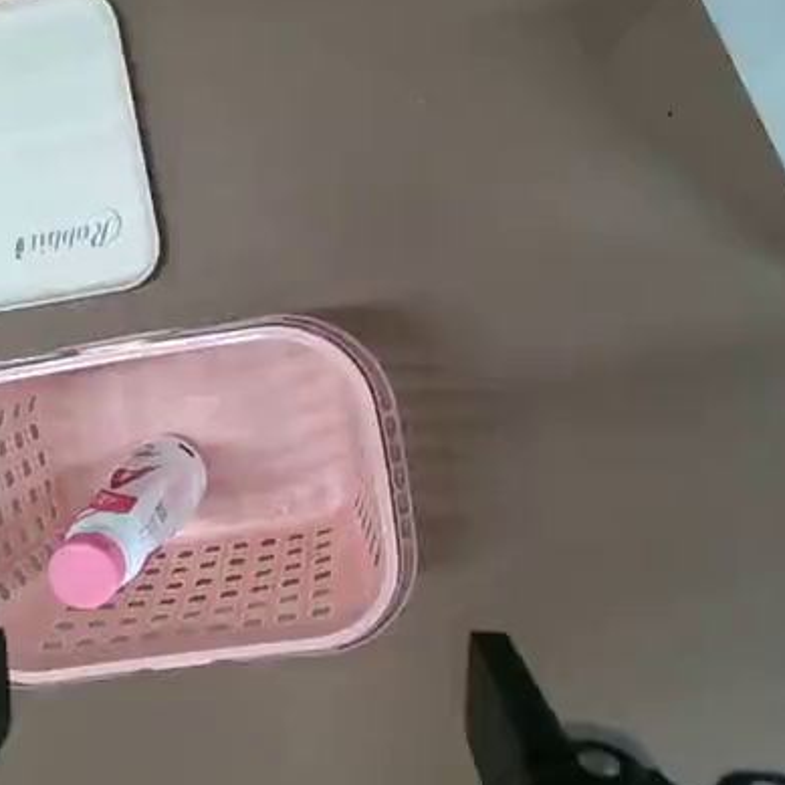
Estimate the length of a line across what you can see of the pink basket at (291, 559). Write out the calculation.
True size ≈ 19.7 cm
Opposite edges: (129, 340), (176, 666)
Size in the image = sqrt((176 - 129)^2 + (666 - 340)^2) = 329 px
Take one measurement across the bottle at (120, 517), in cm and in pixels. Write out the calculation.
True size ≈ 5.1 cm
Opposite edges: (95, 493), (153, 549)
Size in the image = sqrt((153 - 95)^2 + (549 - 493)^2) = 81 px
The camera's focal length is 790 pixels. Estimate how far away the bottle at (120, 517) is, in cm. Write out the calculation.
Depth = focal length * true size / size in the image = 790 * 5.1 / 81 = 49.7 cm
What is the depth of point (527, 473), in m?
0.60
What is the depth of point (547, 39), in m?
0.55
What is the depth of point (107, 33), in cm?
56.5
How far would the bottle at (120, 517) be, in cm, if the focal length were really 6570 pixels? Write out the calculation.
Depth = focal length * true size / size in the image = 6570 * 5.1 / 81 = 413.7 cm
